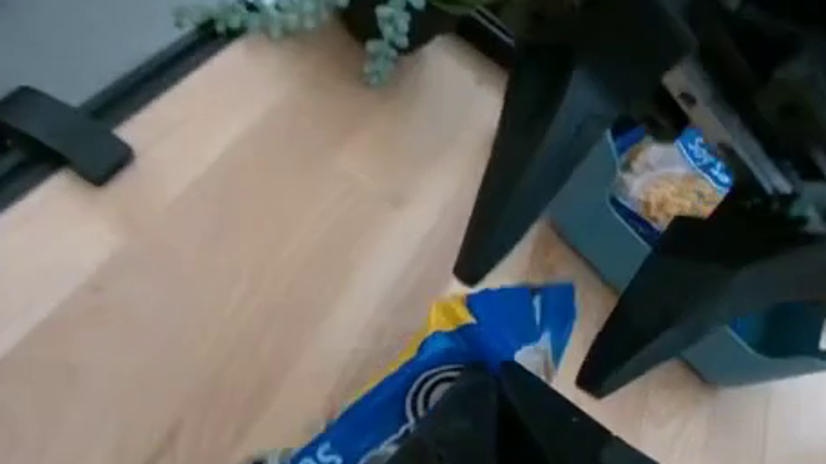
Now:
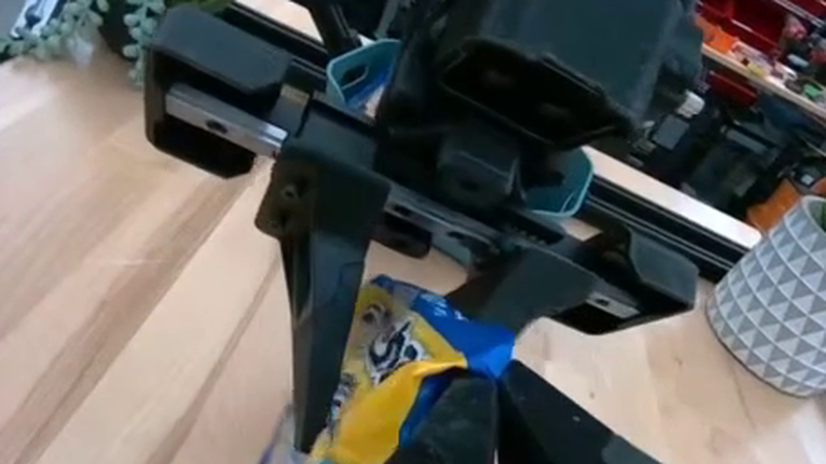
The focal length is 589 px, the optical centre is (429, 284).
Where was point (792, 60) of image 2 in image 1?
out of view
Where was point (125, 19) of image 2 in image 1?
[377, 10]
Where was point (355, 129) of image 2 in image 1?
moved
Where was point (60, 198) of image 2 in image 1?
[292, 248]
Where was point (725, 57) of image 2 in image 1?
out of view
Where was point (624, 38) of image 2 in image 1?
moved
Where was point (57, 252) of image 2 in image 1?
[289, 329]
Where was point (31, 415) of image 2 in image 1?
out of view
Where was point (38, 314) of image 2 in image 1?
[272, 418]
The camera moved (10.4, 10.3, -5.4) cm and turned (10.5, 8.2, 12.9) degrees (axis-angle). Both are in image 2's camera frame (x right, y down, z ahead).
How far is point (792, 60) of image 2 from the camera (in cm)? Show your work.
Same point in image 1: out of view, so can't triangulate
Depth by eye ≈ 277.3 cm
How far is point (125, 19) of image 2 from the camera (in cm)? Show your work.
Same point in image 1: (377, 10)
Lens distortion: small
Corrected for the turn = (377, 10) rotated by (-10.5, -8.2, -12.9) degrees = (250, 152)
Parallax in y = 152 - 19 = 133 px
Pixels from centre = 152 - 284 = -132 px
Depth = (focal length * move down - pixels from centre * move ahead) / parallax = (589 * 10.3 - (-132) * (-5.4)) / 133 = (6066.7 - 712.8) / 133 = 5353.9 / 133 = 40.3 cm
